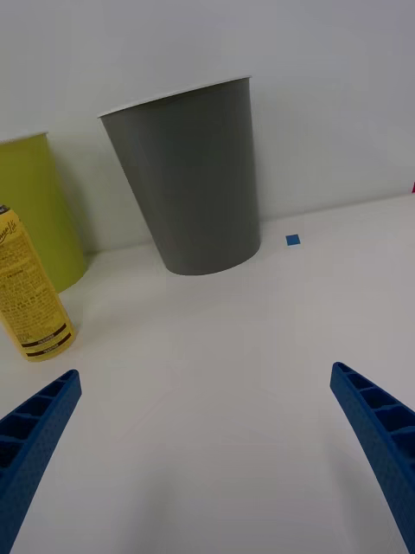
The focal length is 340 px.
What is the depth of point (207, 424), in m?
0.258
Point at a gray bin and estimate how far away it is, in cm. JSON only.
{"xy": [191, 183], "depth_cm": 41.9}
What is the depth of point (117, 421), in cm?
28.0
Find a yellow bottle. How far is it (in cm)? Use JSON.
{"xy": [29, 299], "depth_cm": 34.8}
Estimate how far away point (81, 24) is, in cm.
48.8
